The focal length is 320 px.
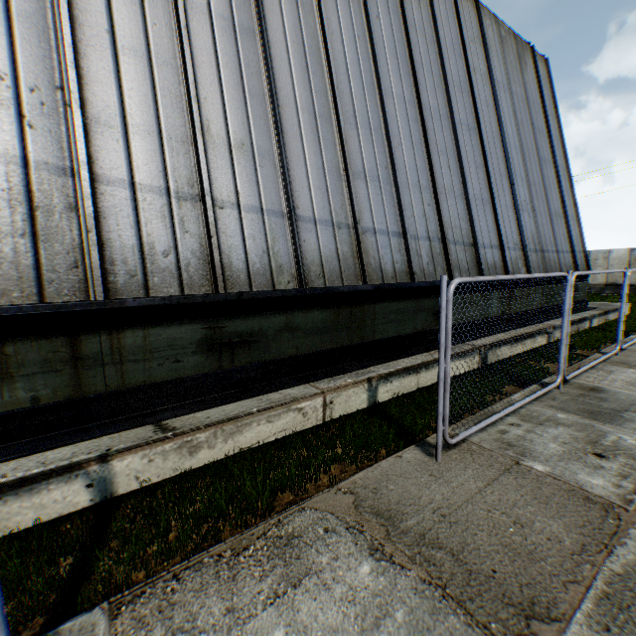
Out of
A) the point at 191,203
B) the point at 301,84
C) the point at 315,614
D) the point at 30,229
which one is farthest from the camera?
the point at 301,84

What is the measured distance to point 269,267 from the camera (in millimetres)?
5141

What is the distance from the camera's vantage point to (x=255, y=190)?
5.18 metres

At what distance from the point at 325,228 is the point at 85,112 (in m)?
3.71

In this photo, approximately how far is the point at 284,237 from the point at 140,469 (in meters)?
3.83

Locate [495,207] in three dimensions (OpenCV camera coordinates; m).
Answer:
(5.32, -3.32, 9.53)

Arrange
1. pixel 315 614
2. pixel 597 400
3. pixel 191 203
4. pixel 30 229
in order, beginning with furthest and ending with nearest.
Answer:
pixel 597 400 > pixel 191 203 > pixel 30 229 > pixel 315 614

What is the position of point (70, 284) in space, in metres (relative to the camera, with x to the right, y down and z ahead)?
(-2.86, -0.38, 3.67)

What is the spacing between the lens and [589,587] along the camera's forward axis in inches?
89.6

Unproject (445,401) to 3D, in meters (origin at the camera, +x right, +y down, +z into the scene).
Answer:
(1.51, 0.99, 3.77)

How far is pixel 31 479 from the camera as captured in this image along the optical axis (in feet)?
9.69

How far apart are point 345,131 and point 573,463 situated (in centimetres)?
665

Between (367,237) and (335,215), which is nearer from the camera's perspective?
(335,215)

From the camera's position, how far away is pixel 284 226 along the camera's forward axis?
5402 millimetres

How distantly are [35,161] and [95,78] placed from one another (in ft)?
4.68

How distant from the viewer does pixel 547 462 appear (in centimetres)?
375

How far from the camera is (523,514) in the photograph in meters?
2.97

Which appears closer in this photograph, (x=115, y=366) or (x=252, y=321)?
(x=115, y=366)

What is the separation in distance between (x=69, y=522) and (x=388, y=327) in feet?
18.5

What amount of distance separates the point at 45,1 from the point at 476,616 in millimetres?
7532

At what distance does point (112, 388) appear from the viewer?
3.95 m

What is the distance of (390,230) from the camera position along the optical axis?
6.89 m

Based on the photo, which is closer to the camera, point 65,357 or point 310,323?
point 65,357
